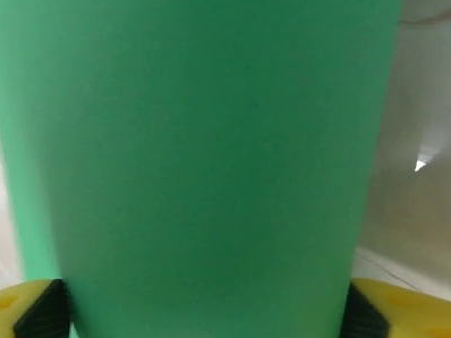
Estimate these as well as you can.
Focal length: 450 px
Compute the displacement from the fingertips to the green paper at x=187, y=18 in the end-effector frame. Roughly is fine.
2 mm left, 59 mm up and 4 mm back
